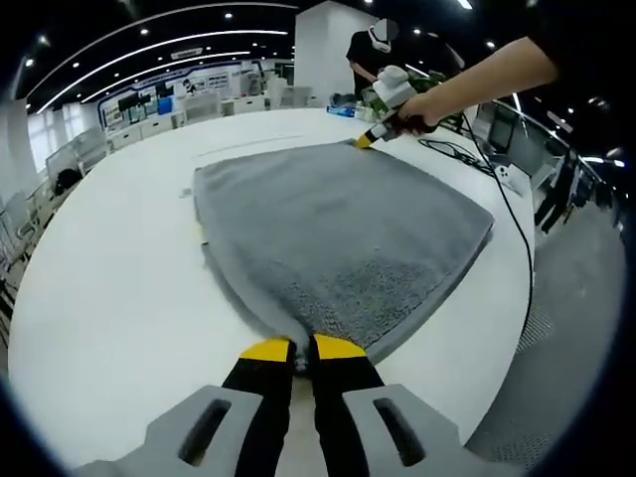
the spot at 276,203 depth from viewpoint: 21.9 centimeters
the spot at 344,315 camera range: 12.7 centimeters
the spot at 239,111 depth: 215.6 centimeters
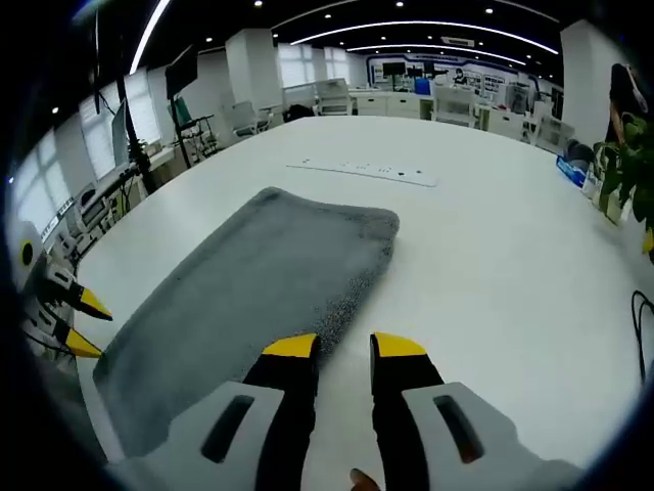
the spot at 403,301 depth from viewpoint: 16.6 centimeters
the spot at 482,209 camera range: 24.8 centimeters
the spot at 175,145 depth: 161.9 centimeters
